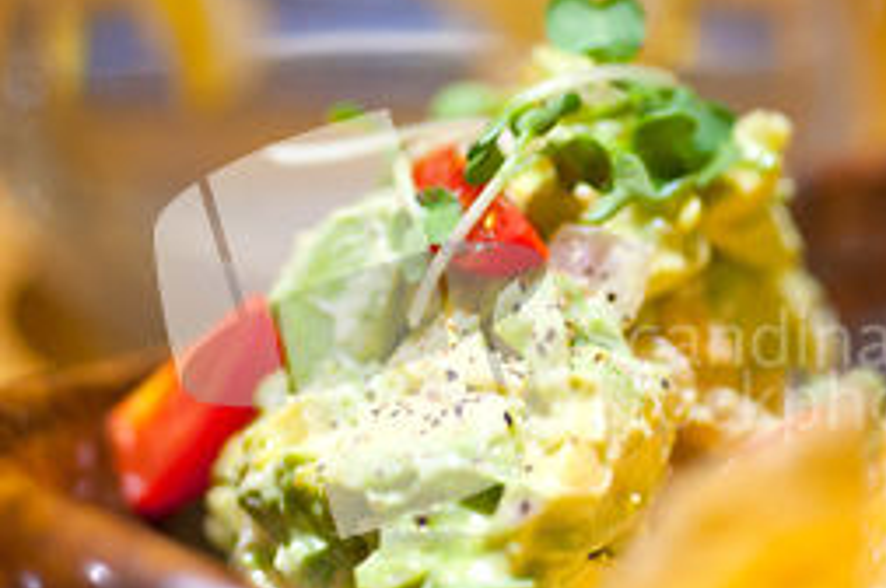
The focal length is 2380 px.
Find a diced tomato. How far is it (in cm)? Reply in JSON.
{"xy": [183, 421], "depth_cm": 30.6}
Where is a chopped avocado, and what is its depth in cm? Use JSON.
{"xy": [509, 358], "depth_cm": 28.5}
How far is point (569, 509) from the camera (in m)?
0.27
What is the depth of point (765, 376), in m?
0.32
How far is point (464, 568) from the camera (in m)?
0.27
